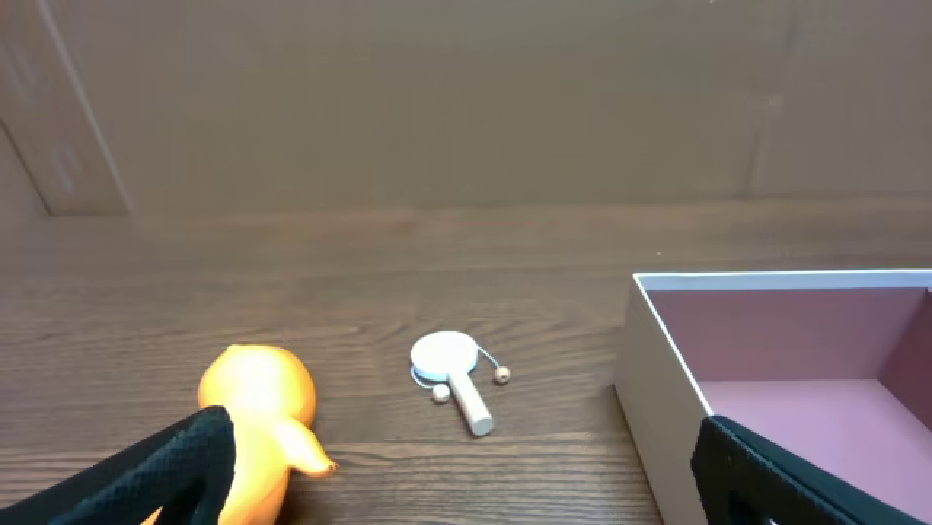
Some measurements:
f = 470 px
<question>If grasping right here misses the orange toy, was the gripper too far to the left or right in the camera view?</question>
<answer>right</answer>
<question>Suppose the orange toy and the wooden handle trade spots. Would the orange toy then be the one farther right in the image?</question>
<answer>yes</answer>
